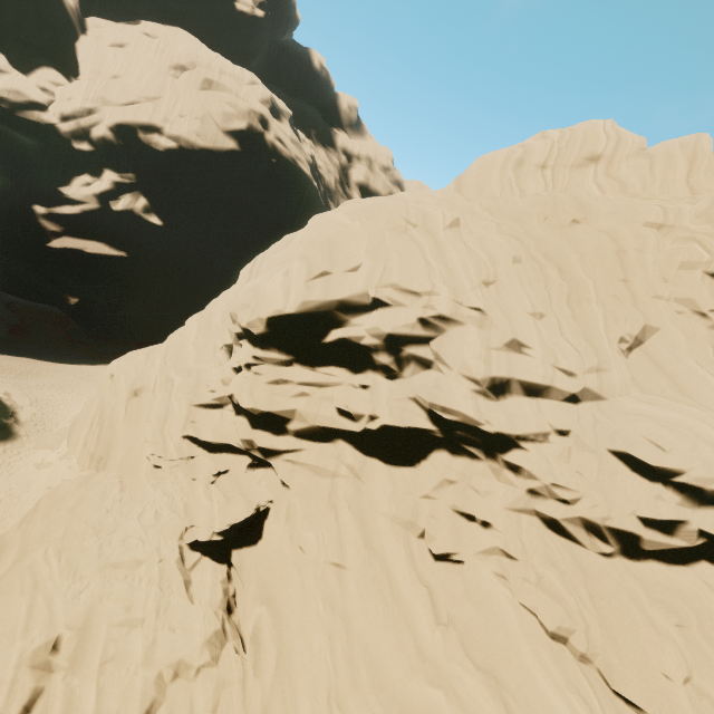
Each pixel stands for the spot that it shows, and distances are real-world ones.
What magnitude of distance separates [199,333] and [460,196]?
20762mm

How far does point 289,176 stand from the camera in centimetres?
5388

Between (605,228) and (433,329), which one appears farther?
(605,228)

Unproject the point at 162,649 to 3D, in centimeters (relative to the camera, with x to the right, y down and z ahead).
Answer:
(-620, 933, 1138)

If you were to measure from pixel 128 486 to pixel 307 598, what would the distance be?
10460 millimetres

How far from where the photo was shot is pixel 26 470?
21781 mm

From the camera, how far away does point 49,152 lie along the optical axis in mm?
42062

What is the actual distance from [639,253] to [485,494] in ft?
47.4

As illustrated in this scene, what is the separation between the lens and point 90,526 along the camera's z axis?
13961 millimetres

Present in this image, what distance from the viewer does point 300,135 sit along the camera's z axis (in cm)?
5994

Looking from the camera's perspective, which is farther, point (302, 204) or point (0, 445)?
point (302, 204)

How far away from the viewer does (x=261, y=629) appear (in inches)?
496

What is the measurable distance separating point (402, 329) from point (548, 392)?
621 centimetres

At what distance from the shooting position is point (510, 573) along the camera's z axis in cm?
1294

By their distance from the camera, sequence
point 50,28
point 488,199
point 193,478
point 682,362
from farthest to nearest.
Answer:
point 50,28 > point 488,199 > point 193,478 > point 682,362

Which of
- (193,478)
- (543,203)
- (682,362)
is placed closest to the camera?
(682,362)

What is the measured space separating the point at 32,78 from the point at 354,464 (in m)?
57.5

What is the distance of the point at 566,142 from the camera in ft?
75.5

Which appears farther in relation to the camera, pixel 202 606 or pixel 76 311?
pixel 76 311

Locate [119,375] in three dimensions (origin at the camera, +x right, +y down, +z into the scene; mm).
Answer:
(-15792, 1226, 23781)

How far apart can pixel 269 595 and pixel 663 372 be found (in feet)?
59.9

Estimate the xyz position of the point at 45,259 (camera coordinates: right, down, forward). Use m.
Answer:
(-36.08, -11.30, 41.31)

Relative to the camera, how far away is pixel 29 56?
4144cm
